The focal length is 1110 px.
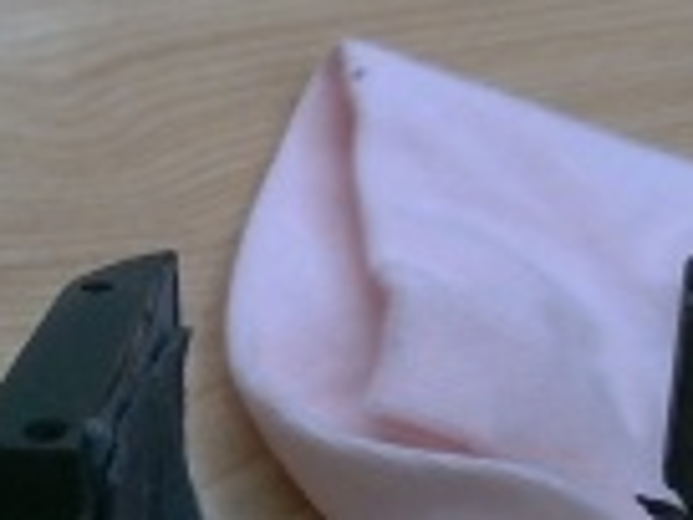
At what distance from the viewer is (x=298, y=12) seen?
18.8 cm

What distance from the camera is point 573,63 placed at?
208 millimetres

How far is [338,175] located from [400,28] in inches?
1.67

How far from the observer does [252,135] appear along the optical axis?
16.8 centimetres

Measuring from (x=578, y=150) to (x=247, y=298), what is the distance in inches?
2.69

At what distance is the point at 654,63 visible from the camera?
0.716 feet

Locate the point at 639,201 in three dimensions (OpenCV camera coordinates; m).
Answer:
(0.048, -0.009, 0.183)

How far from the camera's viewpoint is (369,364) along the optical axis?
5.66 inches

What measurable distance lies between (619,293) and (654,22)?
0.261 feet

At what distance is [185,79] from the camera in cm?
16.9

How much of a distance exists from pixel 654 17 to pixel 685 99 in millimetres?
22

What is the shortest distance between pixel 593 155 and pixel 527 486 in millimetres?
73

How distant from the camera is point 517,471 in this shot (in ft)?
0.424

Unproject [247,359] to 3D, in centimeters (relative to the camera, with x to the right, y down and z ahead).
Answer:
(-1.2, 1.2, 13.4)

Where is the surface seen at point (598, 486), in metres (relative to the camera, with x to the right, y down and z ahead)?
(0.032, 0.029, 0.140)

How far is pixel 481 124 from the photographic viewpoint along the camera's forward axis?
178mm

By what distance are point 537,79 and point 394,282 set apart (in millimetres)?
69

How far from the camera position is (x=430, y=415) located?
0.440 ft
